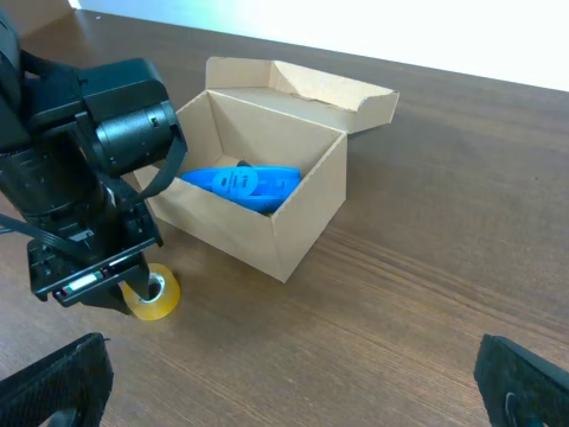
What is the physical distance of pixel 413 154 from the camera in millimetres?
506

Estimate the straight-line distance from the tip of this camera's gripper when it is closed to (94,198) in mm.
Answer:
237

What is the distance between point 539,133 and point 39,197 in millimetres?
576

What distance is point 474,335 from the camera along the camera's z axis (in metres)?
0.34

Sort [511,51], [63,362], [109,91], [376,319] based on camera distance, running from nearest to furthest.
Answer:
[63,362], [109,91], [376,319], [511,51]

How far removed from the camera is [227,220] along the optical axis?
375mm

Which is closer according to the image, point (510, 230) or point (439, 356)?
point (439, 356)

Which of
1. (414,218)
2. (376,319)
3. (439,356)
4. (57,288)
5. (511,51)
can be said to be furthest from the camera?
(511,51)

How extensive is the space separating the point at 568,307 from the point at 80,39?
39.12 inches

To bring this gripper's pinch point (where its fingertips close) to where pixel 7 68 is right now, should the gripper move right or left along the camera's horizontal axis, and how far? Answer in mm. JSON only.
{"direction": "left", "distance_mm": 146}

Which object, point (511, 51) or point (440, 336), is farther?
point (511, 51)

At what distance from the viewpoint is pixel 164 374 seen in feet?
1.15

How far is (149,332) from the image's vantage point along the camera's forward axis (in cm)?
37.8

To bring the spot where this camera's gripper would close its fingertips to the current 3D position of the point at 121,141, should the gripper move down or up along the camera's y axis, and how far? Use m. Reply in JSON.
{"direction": "up", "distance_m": 0.080}

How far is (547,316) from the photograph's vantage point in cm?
34.6

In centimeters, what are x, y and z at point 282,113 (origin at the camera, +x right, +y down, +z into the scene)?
(-0.2, -10.9, 42.1)

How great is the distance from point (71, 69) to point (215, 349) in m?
0.26

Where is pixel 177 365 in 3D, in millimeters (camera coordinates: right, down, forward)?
(-98, 139, 354)

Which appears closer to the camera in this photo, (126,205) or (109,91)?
(109,91)

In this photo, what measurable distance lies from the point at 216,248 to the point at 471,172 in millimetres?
326

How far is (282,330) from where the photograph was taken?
36.5 centimetres

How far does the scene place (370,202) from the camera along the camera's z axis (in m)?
0.46

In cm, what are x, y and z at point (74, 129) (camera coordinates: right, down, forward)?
(-12.9, -5.1, 23.8)

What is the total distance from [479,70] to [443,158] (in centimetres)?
22.6

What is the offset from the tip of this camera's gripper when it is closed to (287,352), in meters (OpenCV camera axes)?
(0.000, 0.092, 0.255)

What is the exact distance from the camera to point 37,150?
234 mm

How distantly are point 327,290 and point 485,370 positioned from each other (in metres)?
0.30
